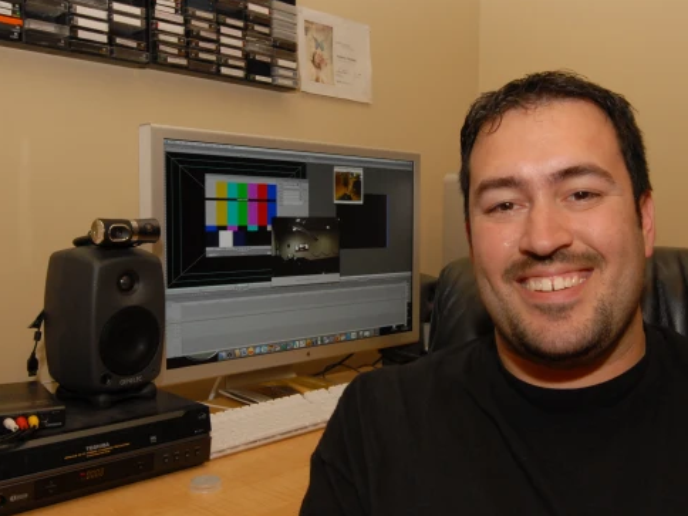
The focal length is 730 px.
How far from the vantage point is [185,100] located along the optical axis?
1668 mm

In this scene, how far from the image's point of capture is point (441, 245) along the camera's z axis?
234 centimetres

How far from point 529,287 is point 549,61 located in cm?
158

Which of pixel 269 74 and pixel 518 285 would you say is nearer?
pixel 518 285

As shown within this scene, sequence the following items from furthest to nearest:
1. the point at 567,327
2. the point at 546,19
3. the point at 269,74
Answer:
1. the point at 546,19
2. the point at 269,74
3. the point at 567,327

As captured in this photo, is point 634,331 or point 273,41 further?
point 273,41

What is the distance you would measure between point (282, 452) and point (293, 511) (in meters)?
0.25

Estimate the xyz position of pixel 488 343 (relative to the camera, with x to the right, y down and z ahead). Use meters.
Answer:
(0.22, 0.13, 1.09)

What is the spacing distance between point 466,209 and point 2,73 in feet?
3.00

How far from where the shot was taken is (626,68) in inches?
85.6

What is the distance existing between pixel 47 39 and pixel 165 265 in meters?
0.49

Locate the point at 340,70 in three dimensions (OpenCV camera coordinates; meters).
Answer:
(-0.01, -0.51, 2.01)

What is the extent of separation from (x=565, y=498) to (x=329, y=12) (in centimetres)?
149

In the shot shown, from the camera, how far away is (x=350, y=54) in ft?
6.70

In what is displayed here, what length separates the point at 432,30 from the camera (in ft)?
7.61

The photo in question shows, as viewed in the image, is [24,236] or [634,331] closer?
[634,331]

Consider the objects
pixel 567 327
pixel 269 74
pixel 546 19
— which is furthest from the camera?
pixel 546 19

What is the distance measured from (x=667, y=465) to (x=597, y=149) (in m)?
0.41

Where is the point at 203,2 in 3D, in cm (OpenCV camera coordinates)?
(-31, -57, 164)

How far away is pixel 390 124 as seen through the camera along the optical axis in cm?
219

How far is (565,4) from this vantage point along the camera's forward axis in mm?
2292

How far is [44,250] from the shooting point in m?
1.48

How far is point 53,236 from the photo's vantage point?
1486 millimetres
